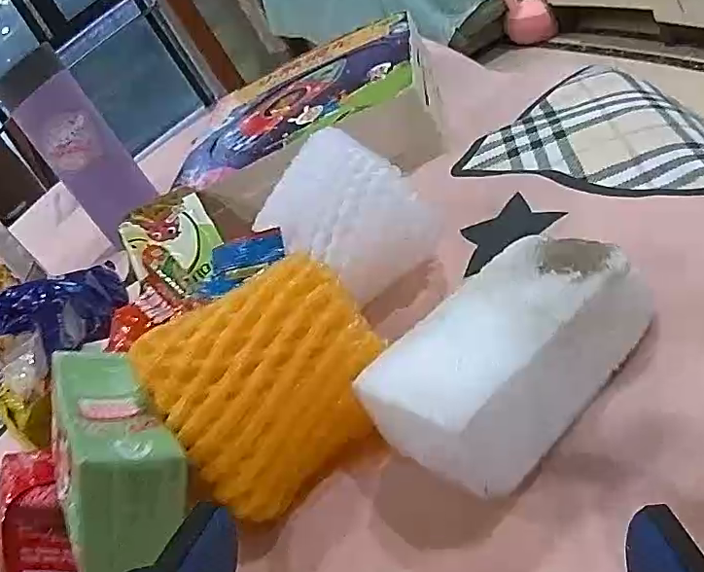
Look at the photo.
(1) I'd like the distance from the camera to point [622, 182]. In m, please.
Solution: Measured from the camera, point [622, 182] is 0.227 meters away.
(2) I'd like the distance from the camera to point [65, 505]. In m, please.
Solution: Measured from the camera, point [65, 505] is 0.176 meters away.
(3) I'd like the distance from the camera to point [34, 294]. In m, please.
Solution: Measured from the camera, point [34, 294] is 0.255 meters away.
